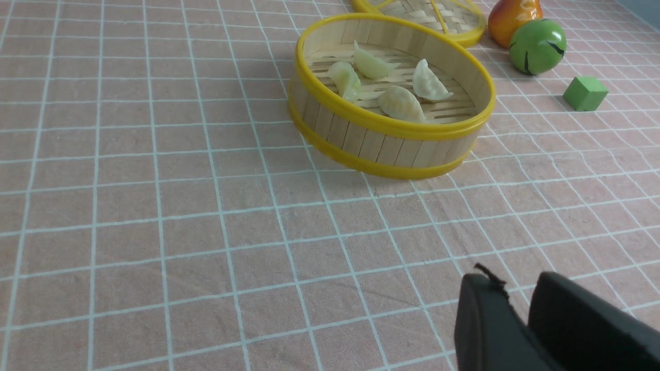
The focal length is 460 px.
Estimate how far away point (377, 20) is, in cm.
57.0
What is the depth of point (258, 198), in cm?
42.5
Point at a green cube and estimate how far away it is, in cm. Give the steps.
Pixel: (585, 93)
Endpoints: (574, 108), (596, 78)
Size in pixels = √((596 − 574)² + (108 − 78)²) = 37 px
True size ≈ 5.2 cm
Distance from the camera = focal length × true size / size in pixels = 460 × 5.2 / 37 = 64.6 cm
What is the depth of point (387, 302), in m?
0.378
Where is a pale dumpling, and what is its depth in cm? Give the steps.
Pixel: (429, 89)
Endpoints: (415, 70), (439, 100)
Size in pixels = √((439 − 415)² + (100 − 70)²) = 38 px
True size ≈ 4.6 cm
Distance from the camera = focal length × true size / size in pixels = 460 × 4.6 / 38 = 55.7 cm
